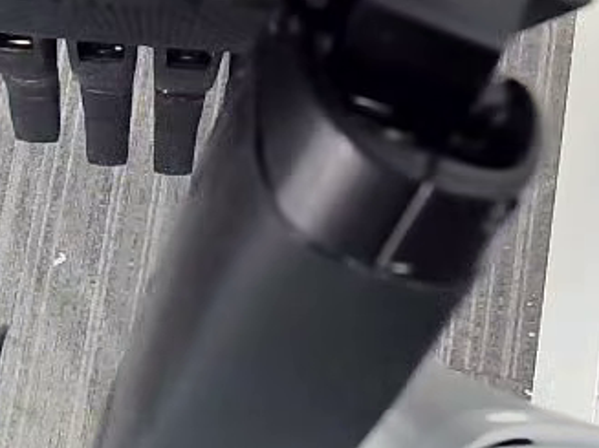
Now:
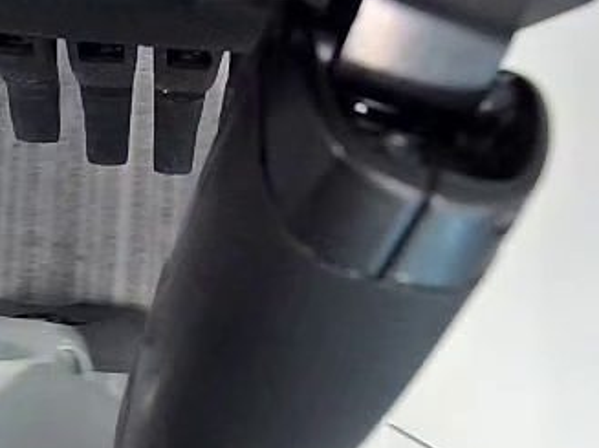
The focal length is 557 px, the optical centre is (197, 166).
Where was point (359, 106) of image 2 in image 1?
on the gripper
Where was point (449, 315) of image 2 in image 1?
on the gripper
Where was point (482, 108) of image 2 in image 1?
on the gripper
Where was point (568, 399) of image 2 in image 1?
out of view
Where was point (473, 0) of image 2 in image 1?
on the gripper
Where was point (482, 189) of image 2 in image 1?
on the gripper
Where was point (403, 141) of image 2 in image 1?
on the gripper
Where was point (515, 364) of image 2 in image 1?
out of view
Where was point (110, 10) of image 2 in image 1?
on the gripper
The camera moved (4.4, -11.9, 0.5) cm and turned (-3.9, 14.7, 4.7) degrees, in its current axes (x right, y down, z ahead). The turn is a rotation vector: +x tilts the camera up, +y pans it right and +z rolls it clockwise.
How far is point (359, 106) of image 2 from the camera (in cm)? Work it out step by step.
Same point in image 1: it moves with the camera, so can't triangulate
Estimated depth ~ 5.7 cm
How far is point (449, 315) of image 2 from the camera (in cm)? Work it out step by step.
Same point in image 1: it moves with the camera, so can't triangulate
Estimated depth ~ 6.4 cm
